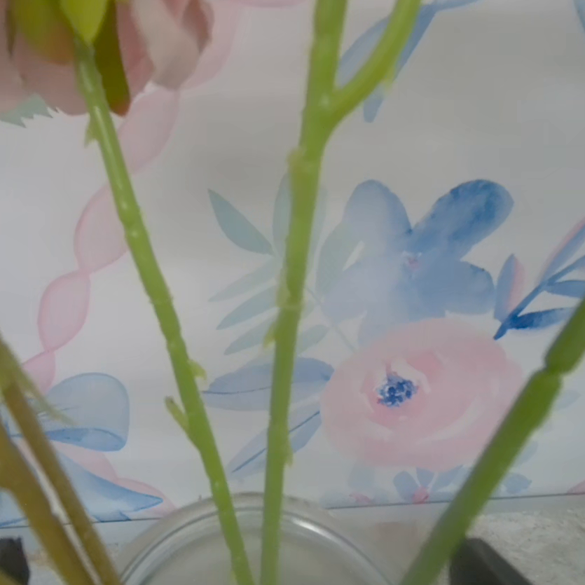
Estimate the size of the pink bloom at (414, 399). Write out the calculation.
Physical size ~ 12.0 cm
Edges: (372, 465), (464, 323)
Size in the image = sqrt((464 - 372)**2 + (465 - 323)**2) = 169 px
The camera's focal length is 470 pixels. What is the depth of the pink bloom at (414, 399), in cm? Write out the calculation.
Depth = focal length * physical size / size in the image = 470 * 12.0 / 169 = 33.4 cm
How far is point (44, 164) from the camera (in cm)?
24.1
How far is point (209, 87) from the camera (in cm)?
23.0
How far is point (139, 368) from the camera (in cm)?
29.9
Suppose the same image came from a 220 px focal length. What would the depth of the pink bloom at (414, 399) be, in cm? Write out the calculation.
Depth = focal length * physical size / size in the image = 220 * 12.0 / 169 = 15.6 cm
